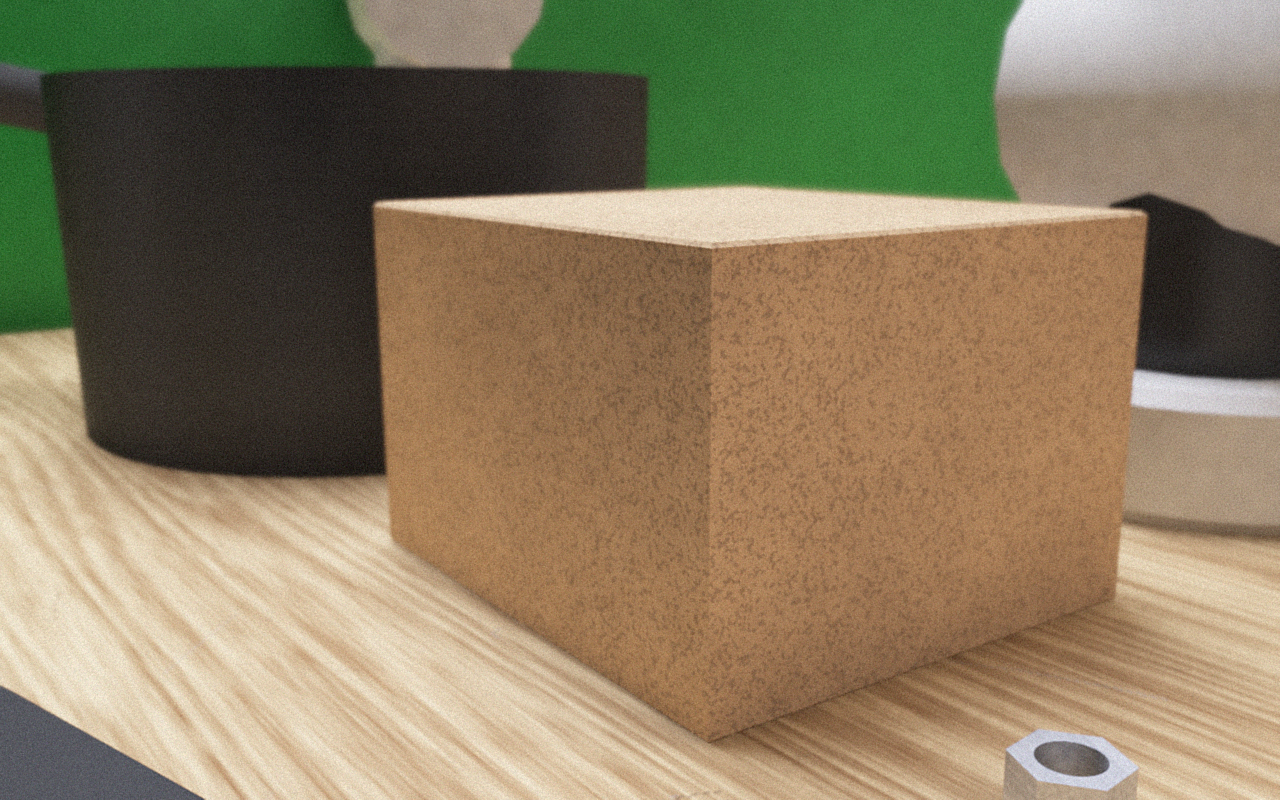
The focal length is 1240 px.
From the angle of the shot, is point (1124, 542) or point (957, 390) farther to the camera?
point (1124, 542)

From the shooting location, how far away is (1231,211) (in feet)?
1.001

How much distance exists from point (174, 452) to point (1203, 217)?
0.953 feet

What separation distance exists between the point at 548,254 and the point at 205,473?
7.23 inches

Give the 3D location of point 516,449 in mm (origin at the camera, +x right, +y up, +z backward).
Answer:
(-24, -10, -245)

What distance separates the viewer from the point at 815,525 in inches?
8.22

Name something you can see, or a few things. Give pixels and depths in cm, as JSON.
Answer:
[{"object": "box", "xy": [760, 427], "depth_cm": 19.8}]

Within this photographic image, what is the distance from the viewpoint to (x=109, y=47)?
0.613 m

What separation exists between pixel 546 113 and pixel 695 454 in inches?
7.60

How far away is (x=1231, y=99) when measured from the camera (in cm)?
28.9

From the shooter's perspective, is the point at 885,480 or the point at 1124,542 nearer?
the point at 885,480

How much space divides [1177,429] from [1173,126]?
7.4 cm

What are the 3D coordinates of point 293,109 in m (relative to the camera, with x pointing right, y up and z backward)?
(-0.093, 0.078, -0.334)

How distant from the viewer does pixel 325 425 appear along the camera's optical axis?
35.5cm

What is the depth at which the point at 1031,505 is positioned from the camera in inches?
9.53

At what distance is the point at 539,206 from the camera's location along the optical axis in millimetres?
270

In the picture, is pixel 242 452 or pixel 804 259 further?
pixel 242 452

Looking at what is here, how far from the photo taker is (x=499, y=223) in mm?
239
